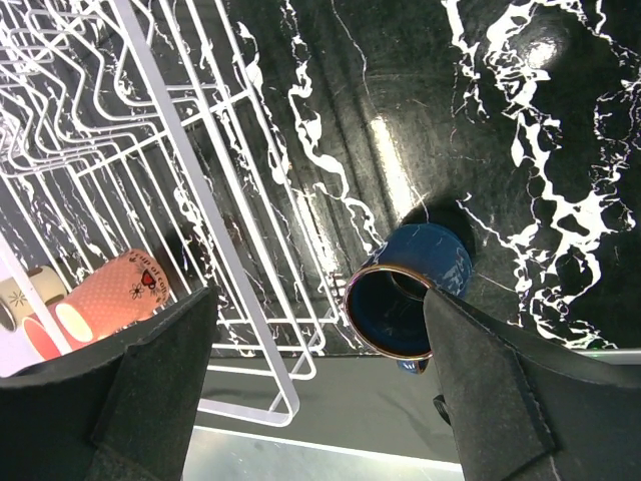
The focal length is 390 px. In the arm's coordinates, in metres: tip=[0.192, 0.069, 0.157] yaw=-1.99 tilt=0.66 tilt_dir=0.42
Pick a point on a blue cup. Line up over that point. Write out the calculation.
Blue cup: at (422, 258)
Spot straight below the gripper: (430, 190)
Error right in the picture: about 0.014 m (measured in the arm's xy plane; from this camera angle, the point appears left of the landing spot)
Error up in the picture: about -0.020 m
Picture right, in the arm's axes = (cos(yaw), sin(yaw)) = (cos(-1.99), sin(-1.99)) = (-0.407, -0.913)
Picture up, in the arm's axes = (-sin(yaw), cos(yaw)) = (0.913, -0.407)
Move = error right * picture right + error up * picture up = 0.014 * (-0.407, -0.913) + (-0.020) * (0.913, -0.407) = (-0.024, -0.005) m
Target = tip + move = (0.192, 0.069) + (-0.024, -0.005) = (0.168, 0.064) m
Distance to move = sqrt((-0.024)^2 + (-0.005)^2) = 0.025 m
Lined up before the move (within 0.02 m)? 0.025 >= 0.02, so no
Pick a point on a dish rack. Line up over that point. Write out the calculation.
Dish rack: at (130, 142)
Spot straight below the gripper: (430, 190)
Error right in the picture: about -0.305 m
Error up in the picture: about 0.006 m
Picture right, in the arm's axes = (cos(yaw), sin(yaw)) = (cos(-1.99), sin(-1.99)) = (-0.407, -0.913)
Picture up, in the arm's axes = (-sin(yaw), cos(yaw)) = (0.913, -0.407)
Move = error right * picture right + error up * picture up = -0.305 * (-0.407, -0.913) + 0.006 * (0.913, -0.407) = (0.130, 0.276) m
Target = tip + move = (0.192, 0.069) + (0.130, 0.276) = (0.322, 0.345) m
Distance to move = sqrt(0.130^2 + 0.276^2) = 0.305 m
Lined up before the move (within 0.02 m)? 0.305 >= 0.02, so no
